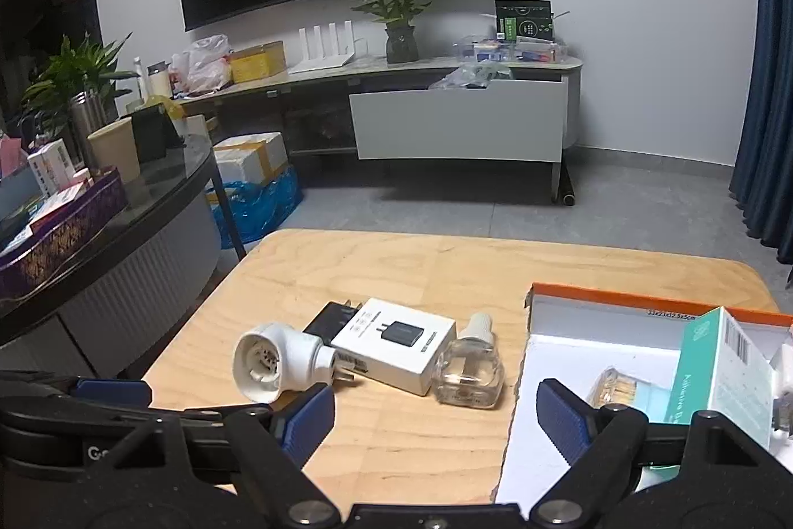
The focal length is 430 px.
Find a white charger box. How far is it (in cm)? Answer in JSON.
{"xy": [392, 343], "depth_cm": 29.5}
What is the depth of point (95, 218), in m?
0.413
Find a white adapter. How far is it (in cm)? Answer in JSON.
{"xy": [275, 358], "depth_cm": 27.9}
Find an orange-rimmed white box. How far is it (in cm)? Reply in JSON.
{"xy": [580, 330], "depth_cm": 30.7}
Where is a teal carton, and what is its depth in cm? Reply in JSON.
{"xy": [723, 374], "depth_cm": 17.4}
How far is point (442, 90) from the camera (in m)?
1.036
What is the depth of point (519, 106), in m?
1.024
